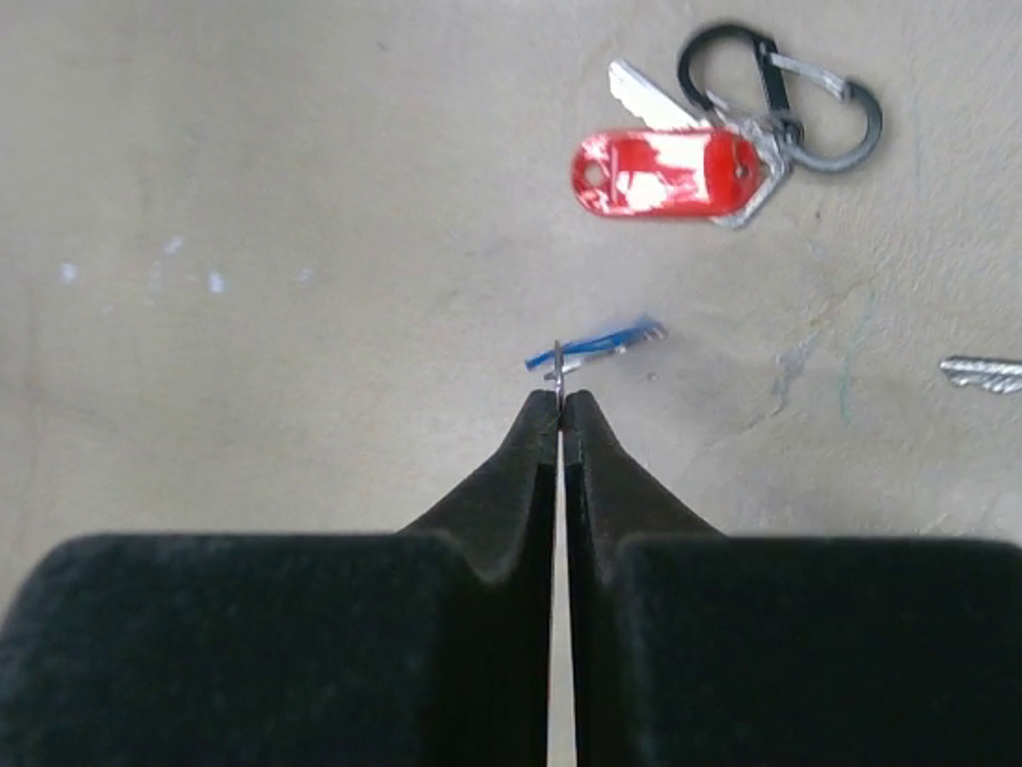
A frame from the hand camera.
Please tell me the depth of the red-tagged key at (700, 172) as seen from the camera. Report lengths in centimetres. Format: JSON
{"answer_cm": 18.2}
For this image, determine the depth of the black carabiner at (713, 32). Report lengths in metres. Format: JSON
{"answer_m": 0.178}
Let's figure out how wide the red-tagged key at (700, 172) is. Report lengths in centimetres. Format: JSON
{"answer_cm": 2.2}
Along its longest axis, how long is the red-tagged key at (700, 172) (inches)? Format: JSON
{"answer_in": 1.9}
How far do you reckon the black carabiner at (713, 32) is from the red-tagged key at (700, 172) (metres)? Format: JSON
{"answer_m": 0.034}
